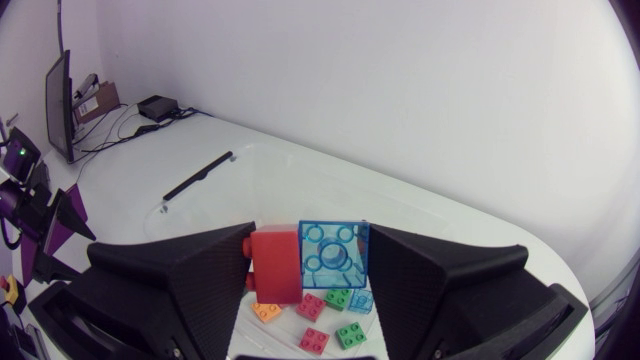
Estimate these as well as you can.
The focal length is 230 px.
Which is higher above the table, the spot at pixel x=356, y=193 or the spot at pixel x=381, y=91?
spot at pixel x=381, y=91
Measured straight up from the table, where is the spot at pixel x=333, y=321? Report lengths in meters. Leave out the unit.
0.000
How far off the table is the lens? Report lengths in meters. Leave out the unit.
0.338
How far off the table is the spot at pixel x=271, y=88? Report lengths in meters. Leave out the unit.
0.144
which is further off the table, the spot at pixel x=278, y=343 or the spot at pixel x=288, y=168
spot at pixel x=288, y=168
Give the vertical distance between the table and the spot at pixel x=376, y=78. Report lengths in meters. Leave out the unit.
0.222
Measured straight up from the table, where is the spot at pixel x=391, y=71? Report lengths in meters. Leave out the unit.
0.246
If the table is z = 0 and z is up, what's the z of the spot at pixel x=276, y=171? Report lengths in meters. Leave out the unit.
0.155
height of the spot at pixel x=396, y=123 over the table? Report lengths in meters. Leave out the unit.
0.132
